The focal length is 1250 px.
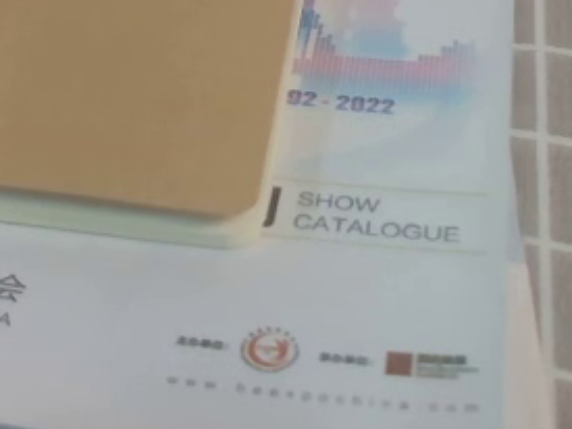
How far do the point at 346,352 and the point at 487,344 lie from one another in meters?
0.028

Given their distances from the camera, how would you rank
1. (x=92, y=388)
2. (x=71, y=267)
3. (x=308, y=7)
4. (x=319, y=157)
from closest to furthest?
(x=92, y=388) < (x=71, y=267) < (x=319, y=157) < (x=308, y=7)

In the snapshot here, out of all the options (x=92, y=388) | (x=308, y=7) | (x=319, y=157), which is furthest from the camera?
(x=308, y=7)

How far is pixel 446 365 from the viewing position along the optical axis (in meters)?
0.246

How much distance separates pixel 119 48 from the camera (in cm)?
29.9

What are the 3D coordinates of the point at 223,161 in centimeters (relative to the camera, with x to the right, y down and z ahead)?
(-1.4, -1.2, 27.3)

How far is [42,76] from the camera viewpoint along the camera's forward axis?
29.0 centimetres

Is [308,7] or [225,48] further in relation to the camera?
[308,7]

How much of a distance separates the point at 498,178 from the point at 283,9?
7.0 cm

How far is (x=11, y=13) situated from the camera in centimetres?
30.7

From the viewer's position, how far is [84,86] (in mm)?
288

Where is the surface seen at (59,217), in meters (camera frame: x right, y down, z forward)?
(-0.048, 0.001, 0.263)

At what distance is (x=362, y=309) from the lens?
0.837 ft

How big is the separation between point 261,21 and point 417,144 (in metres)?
0.051

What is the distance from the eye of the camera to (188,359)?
0.801 ft

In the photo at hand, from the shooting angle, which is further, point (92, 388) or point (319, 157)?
point (319, 157)

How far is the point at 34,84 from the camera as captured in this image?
0.945ft

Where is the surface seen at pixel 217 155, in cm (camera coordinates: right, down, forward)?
(-1.5, -1.3, 27.4)

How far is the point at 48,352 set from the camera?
0.243 meters

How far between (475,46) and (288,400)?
123 millimetres

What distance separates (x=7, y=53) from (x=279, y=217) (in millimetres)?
80

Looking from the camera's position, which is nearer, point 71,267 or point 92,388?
point 92,388

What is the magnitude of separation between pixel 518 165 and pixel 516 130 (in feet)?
0.046
